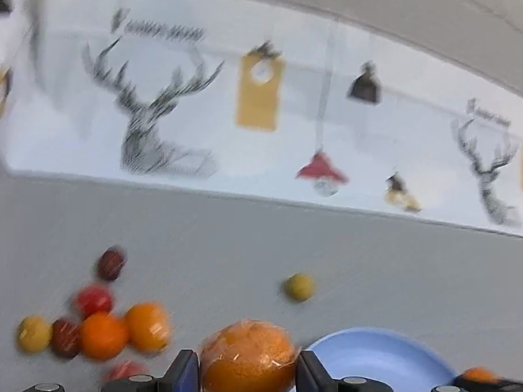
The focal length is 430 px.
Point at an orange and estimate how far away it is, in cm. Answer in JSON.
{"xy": [104, 333], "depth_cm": 29.8}
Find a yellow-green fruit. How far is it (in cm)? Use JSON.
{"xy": [33, 333], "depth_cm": 28.0}
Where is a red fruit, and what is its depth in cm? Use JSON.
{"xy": [94, 299], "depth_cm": 31.8}
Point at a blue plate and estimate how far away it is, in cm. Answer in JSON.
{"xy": [385, 356], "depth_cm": 37.7}
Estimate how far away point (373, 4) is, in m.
0.579
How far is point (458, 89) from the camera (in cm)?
67.1
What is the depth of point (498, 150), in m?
0.737
